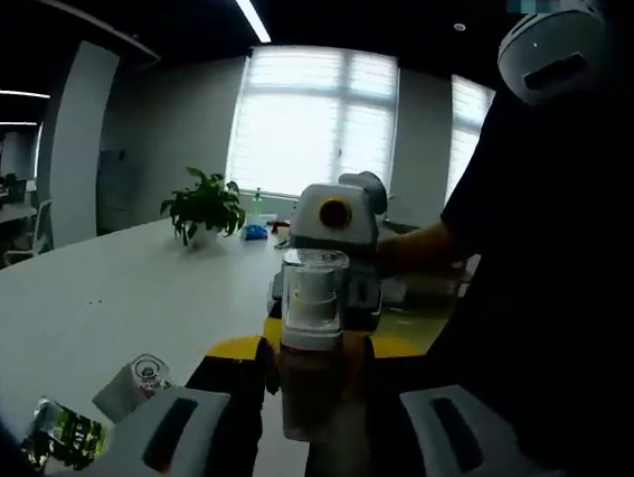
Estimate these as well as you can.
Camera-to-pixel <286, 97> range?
approximately 224 cm
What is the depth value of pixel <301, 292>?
approximately 9 cm
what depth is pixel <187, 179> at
approximately 242 cm
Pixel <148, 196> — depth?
approximately 246 cm
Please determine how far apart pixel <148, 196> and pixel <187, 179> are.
approximately 68 cm
